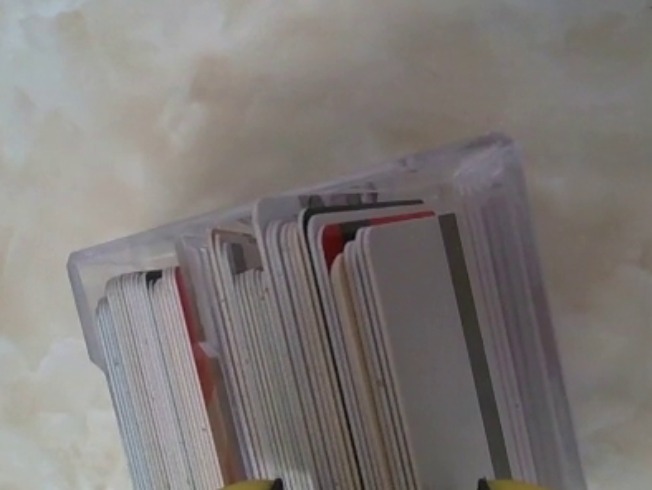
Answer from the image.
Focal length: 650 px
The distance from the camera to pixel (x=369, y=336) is 107 mm.
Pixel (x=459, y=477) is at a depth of 116 mm.
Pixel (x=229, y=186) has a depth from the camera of 181 mm.
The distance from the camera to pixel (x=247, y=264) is 120 mm.
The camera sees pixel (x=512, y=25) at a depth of 150 mm.
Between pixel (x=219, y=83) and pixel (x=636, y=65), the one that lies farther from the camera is pixel (x=219, y=83).
